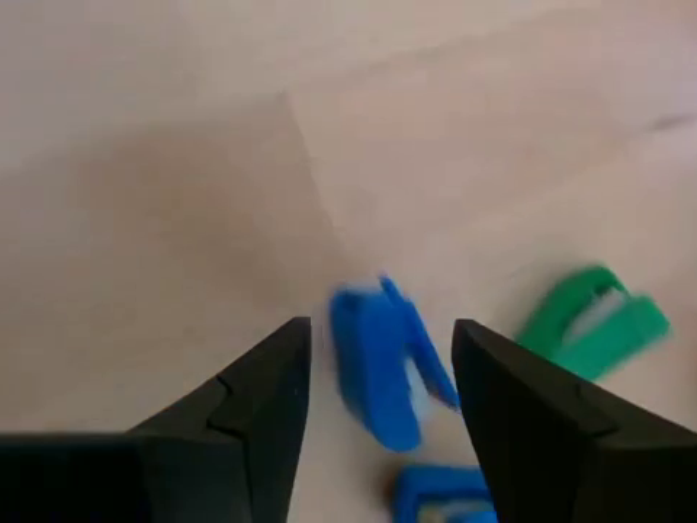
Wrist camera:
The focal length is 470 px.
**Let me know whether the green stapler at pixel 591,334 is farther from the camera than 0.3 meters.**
No.

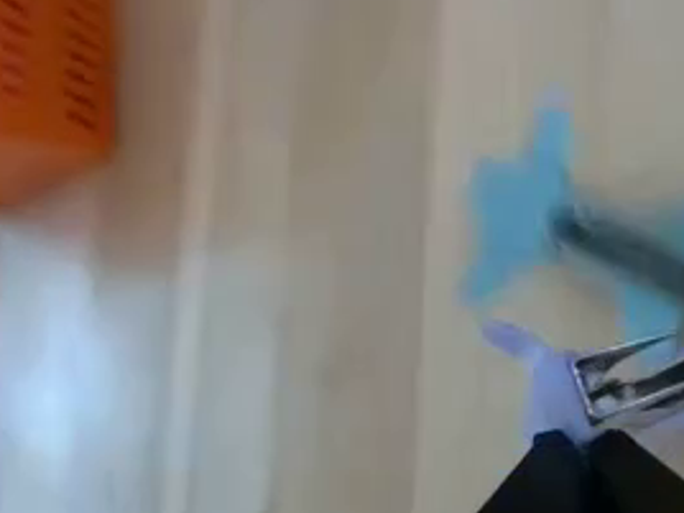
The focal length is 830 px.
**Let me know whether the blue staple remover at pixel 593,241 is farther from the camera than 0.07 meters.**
Yes.

